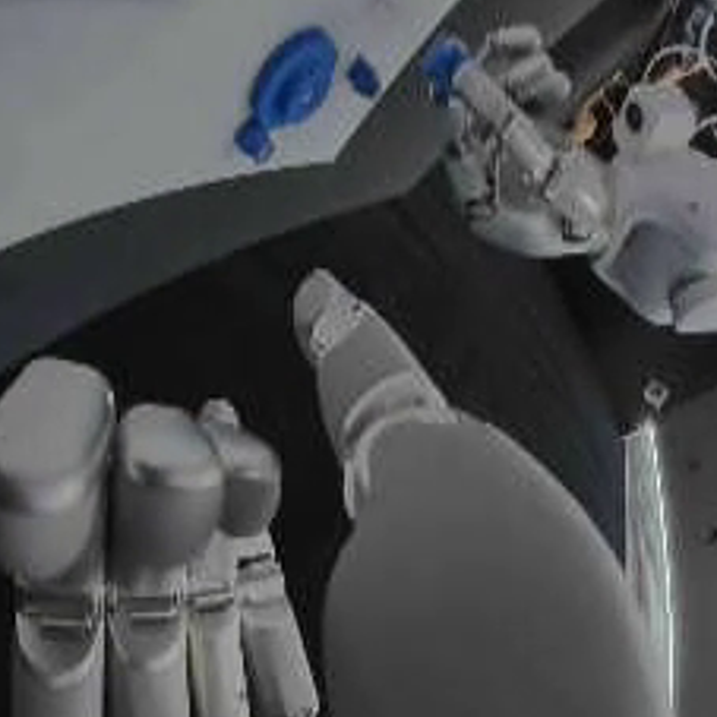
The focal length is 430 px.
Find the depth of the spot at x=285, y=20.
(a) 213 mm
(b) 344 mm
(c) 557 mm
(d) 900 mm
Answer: a
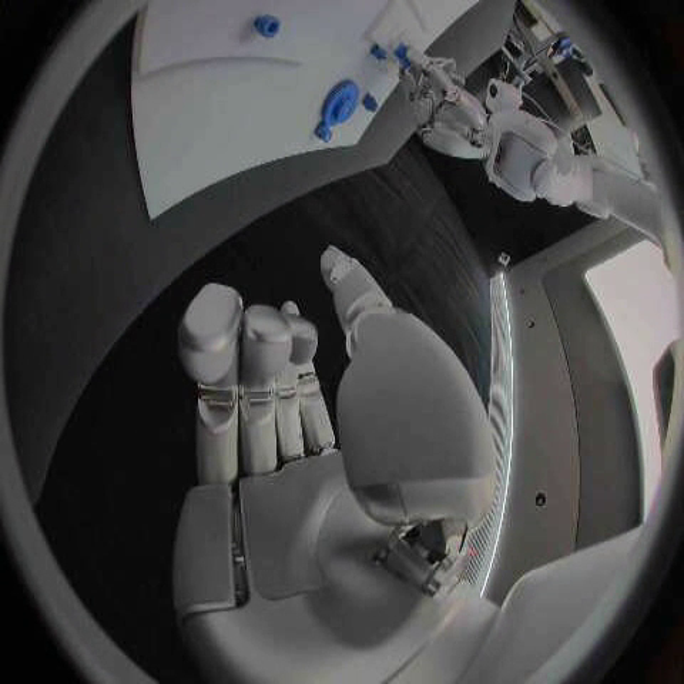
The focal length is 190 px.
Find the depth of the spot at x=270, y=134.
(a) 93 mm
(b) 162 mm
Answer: b
